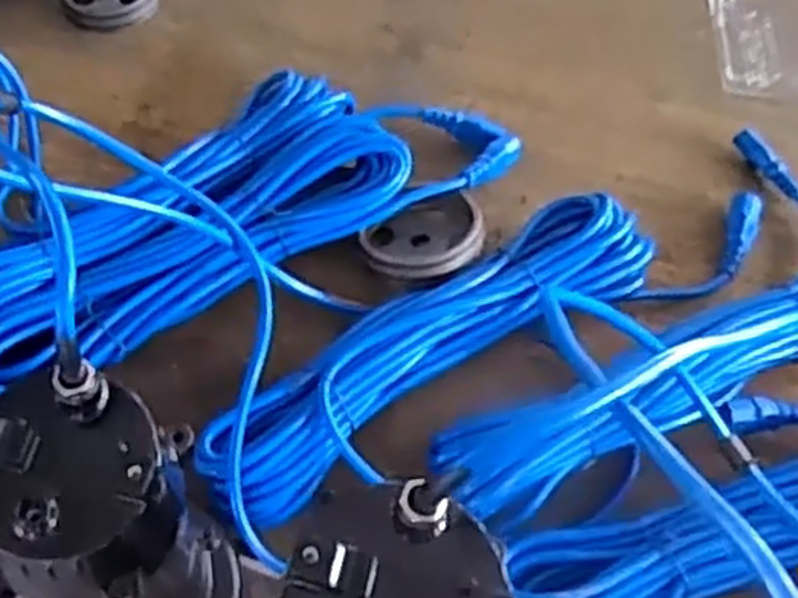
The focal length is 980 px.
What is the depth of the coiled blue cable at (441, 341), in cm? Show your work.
Edges: (216, 490), (634, 214)
Physical size ≈ 33.5 cm
Size in the image = √((634 - 216)² + (490 - 214)²) = 501 px
Depth = focal length × physical size / size in the image = 980 × 33.5 / 501 = 65.5 cm
